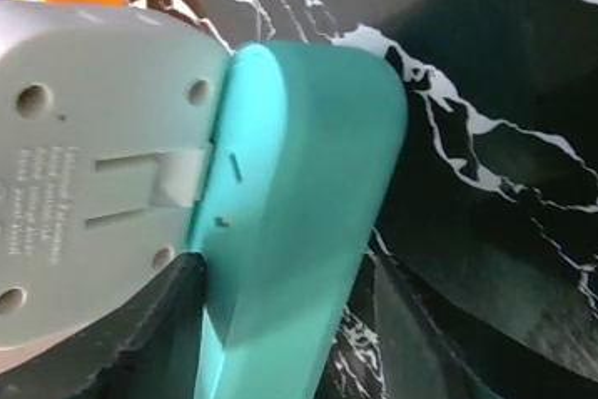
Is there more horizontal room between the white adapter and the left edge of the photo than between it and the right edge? no
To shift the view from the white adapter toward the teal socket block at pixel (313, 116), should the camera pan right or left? right
